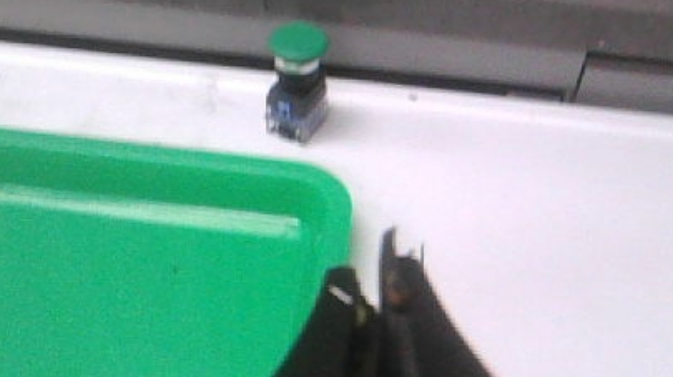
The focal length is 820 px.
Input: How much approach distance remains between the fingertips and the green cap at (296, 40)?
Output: 39.6 centimeters
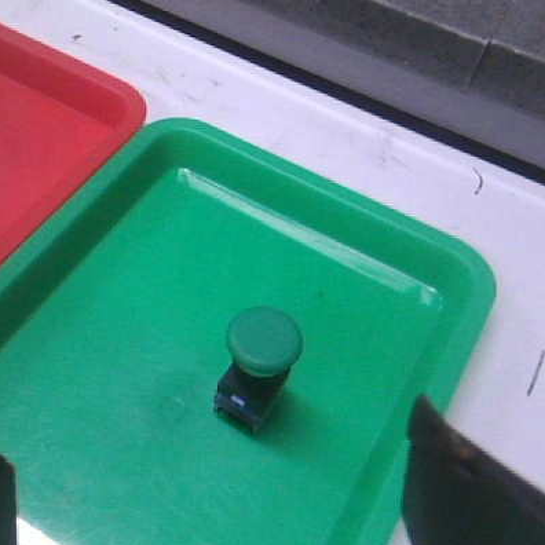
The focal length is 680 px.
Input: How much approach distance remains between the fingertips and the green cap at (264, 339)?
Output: 20.7 centimeters
